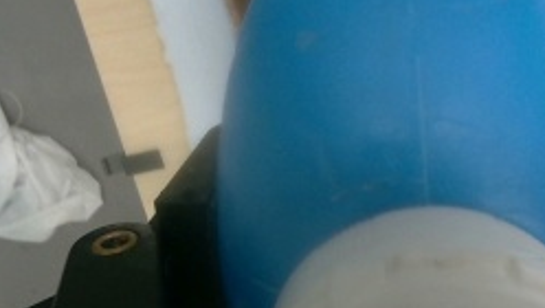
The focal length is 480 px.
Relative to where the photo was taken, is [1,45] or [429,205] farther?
[1,45]

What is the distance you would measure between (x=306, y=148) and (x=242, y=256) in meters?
0.02

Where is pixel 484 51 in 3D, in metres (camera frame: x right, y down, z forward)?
(0.029, -0.014, 0.062)

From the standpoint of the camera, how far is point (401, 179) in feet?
0.20

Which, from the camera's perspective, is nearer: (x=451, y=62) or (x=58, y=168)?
(x=451, y=62)

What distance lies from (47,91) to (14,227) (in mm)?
382

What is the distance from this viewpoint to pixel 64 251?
1.39 m

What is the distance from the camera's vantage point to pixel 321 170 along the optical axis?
0.216 ft

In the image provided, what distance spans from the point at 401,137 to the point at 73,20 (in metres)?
1.26

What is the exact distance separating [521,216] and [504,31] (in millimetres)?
26

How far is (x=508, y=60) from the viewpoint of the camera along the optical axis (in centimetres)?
6.2

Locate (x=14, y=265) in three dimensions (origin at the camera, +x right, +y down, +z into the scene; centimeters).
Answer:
(-70.1, 30.4, 143.6)

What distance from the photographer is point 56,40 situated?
1211 mm

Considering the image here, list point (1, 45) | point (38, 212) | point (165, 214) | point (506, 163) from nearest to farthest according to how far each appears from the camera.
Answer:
point (506, 163), point (165, 214), point (1, 45), point (38, 212)

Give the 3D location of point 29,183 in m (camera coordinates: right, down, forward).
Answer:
(-0.601, 0.073, 1.298)

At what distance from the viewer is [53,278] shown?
1.42 m

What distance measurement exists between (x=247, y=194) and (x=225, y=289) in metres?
0.02

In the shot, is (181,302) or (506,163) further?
(181,302)

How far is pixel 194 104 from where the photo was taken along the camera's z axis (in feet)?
1.56

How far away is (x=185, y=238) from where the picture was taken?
0.267ft

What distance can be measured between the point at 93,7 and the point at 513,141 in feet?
1.59

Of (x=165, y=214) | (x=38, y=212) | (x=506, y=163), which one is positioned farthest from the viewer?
(x=38, y=212)

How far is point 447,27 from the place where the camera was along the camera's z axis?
63 mm
